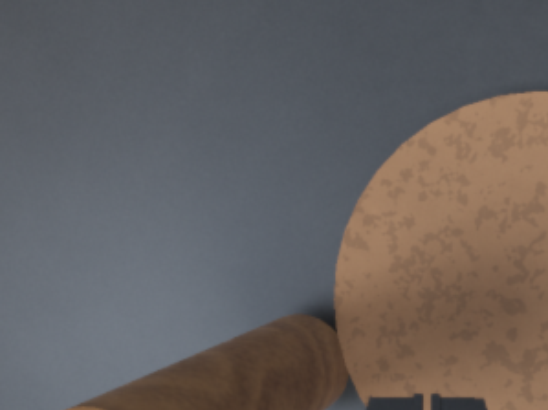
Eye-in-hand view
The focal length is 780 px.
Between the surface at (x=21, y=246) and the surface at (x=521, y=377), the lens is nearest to the surface at (x=521, y=377).
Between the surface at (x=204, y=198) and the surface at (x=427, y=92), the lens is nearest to the surface at (x=427, y=92).
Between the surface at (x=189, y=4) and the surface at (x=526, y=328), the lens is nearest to the surface at (x=526, y=328).
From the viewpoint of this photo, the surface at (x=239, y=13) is 19.7 cm away.
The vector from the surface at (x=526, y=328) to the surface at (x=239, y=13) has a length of 10.1 cm.
